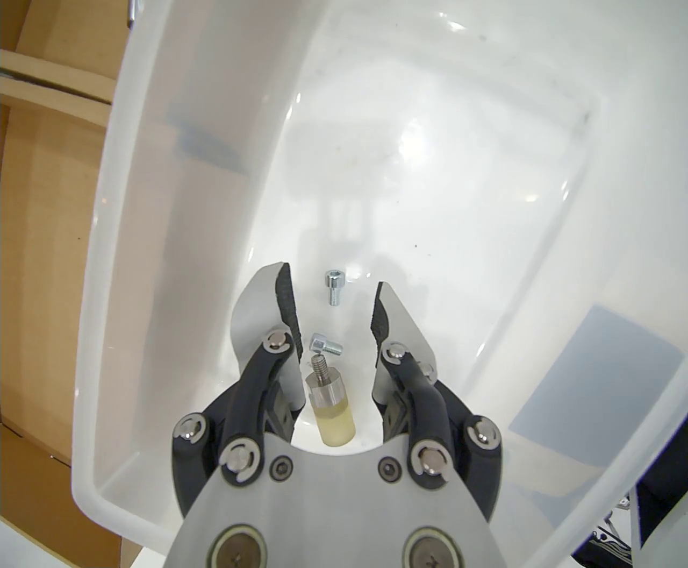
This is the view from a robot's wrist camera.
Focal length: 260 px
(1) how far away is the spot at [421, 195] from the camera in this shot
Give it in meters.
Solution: 0.152 meters.
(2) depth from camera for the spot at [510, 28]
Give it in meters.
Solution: 0.127 meters.
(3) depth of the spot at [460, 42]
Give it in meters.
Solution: 0.132 meters.
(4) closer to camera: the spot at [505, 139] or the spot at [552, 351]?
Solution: The spot at [505, 139].
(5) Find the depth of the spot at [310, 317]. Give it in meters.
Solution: 0.172 meters.
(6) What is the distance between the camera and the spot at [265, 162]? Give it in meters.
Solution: 0.153 meters.
